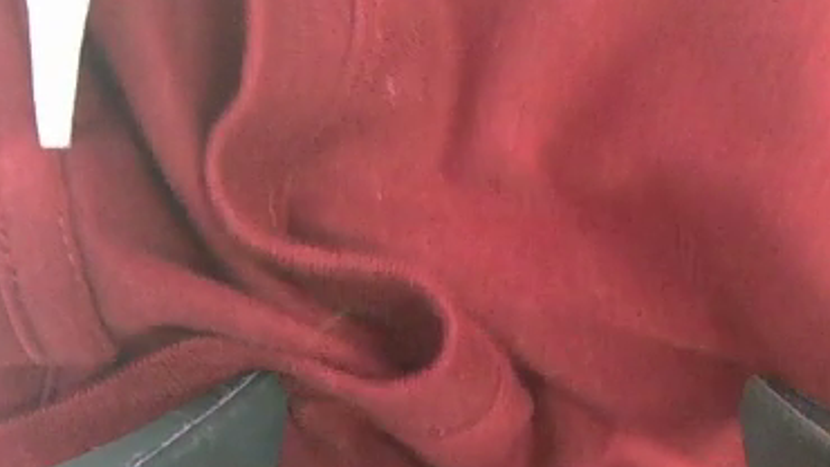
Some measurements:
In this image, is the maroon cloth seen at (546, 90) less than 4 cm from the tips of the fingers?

No

